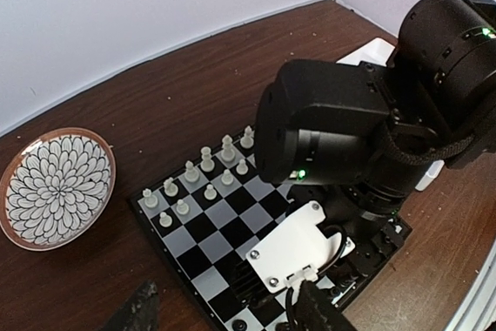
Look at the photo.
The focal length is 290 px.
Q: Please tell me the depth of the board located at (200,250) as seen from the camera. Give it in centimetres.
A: 33.5 centimetres.
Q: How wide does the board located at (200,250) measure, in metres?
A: 0.030 metres.
